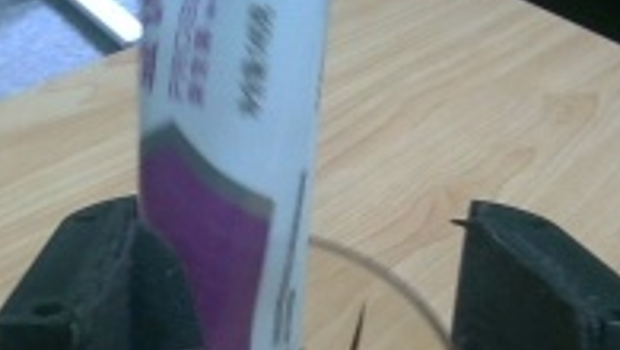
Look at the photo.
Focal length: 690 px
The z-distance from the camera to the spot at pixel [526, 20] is 44.5cm.
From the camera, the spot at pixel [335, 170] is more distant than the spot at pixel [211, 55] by 22.2cm.
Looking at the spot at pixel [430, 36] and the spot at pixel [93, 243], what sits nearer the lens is the spot at pixel [93, 243].
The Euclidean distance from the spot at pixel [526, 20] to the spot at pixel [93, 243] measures 40.5cm.
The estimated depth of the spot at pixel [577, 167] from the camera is 34.3cm.
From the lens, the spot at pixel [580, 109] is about 37.9cm away.
